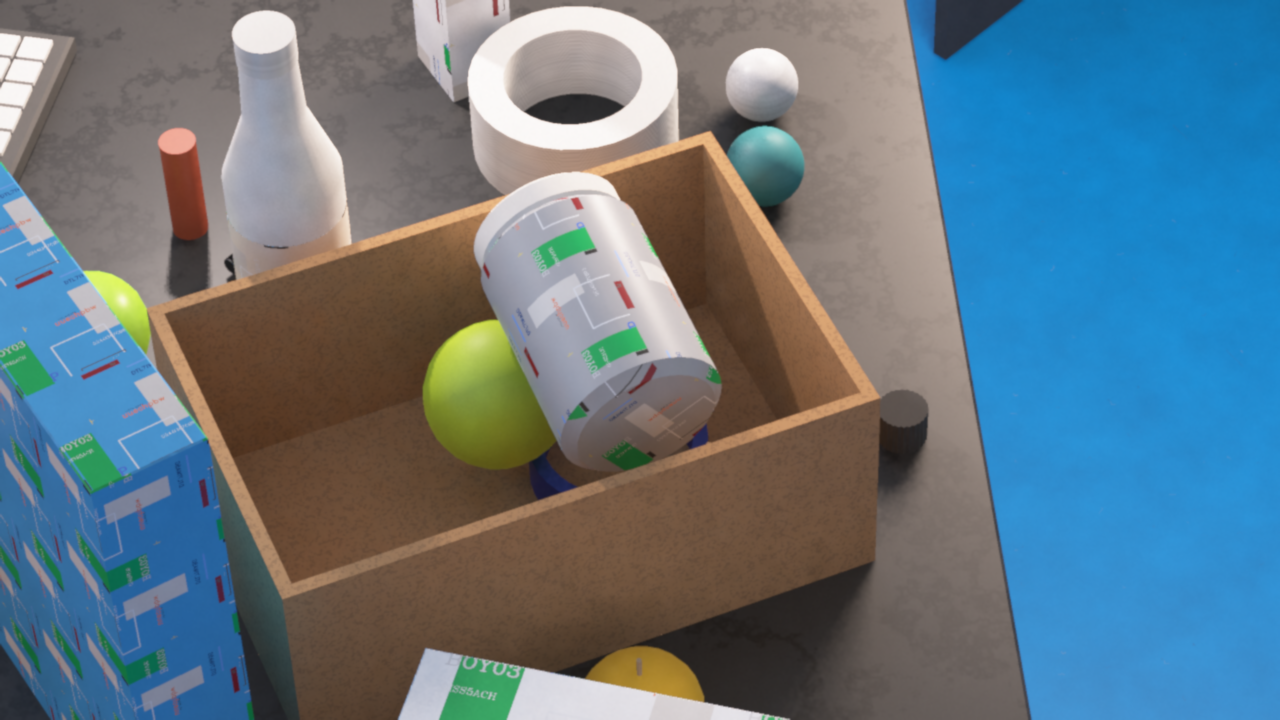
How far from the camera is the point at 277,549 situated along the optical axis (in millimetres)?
1907

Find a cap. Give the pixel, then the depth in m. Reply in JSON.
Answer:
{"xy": [903, 421], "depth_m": 1.931}

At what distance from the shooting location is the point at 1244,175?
10.477 feet

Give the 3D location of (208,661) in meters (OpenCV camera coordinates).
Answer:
(-0.188, 0.132, 1.667)

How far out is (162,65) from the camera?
215.5 centimetres

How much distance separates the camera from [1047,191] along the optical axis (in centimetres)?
318.7

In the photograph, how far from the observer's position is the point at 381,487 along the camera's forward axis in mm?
1933

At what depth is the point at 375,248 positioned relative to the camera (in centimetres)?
188.5

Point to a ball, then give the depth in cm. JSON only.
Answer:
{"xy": [761, 85], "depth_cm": 208.3}

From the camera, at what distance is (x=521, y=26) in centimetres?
209.8

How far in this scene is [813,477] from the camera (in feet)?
6.003

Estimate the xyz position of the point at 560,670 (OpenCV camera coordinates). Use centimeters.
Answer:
(-3.9, 15.1, 185.4)

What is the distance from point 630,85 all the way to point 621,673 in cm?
43.9

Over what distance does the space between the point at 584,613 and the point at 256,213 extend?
0.843 ft

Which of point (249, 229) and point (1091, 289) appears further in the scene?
point (1091, 289)

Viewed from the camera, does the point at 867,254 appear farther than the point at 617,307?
Yes

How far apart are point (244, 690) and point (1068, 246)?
156.0 centimetres

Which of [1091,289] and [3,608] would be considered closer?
[3,608]

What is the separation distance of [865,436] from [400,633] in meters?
0.241
